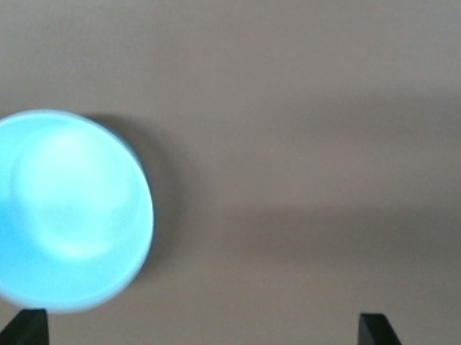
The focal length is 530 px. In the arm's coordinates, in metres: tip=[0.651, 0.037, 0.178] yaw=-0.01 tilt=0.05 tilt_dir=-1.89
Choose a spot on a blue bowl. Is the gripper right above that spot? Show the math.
Blue bowl: pixel (50, 211)
Where the gripper would land: (227, 178)
Error right in the picture ≈ -0.116 m
Error up in the picture ≈ -0.021 m
Picture right, in the arm's axes = (cos(yaw), sin(yaw)) = (cos(-0.01), sin(-0.01)) = (1.000, -0.010)
Picture up, in the arm's axes = (-sin(yaw), cos(yaw)) = (0.010, 1.000)
Move = error right × picture right + error up × picture up = -0.116 × (1.000, -0.010) + (-0.021) × (0.010, 1.000) = (-0.116, -0.020) m
New position = tip + move = (0.651, 0.037) + (-0.116, -0.020) = (0.535, 0.017) m
Length of the move = √((-0.116)² + (-0.020)²) = 0.118 m
Lined up (within 0.02 m)? 0.118 ≥ 0.02, so no
